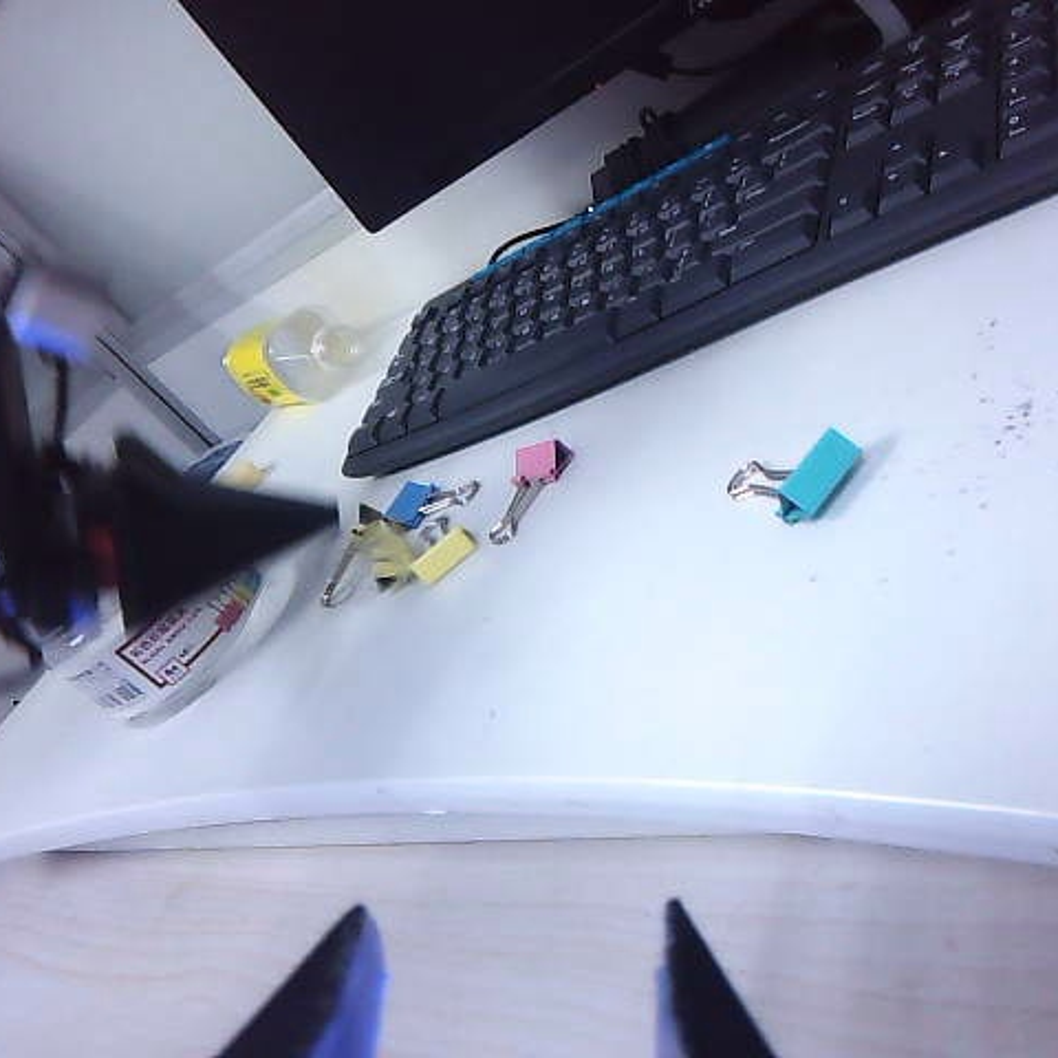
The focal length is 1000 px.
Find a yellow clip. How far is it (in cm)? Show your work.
Location: (457, 545)
Edges: (420, 577), (470, 533)
Size in the image = √((470 - 420)² + (577 - 533)²) = 67 px
True size ≈ 2.7 cm
Depth = focal length · true size / size in the image = 1000 · 2.7 / 67 = 40.3 cm
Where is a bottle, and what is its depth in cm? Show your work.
Location: (300, 358)
Edges: (283, 321), (317, 403)
Size in the image = √((317 - 283)² + (403 - 321)²) = 89 px
True size ≈ 6.3 cm
Depth = focal length · true size / size in the image = 1000 · 6.3 / 89 = 70.8 cm
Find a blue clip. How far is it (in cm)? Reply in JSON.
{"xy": [810, 486], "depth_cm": 28.0}
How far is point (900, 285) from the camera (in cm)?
35.1
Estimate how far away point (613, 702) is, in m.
0.280
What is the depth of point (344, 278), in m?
0.791
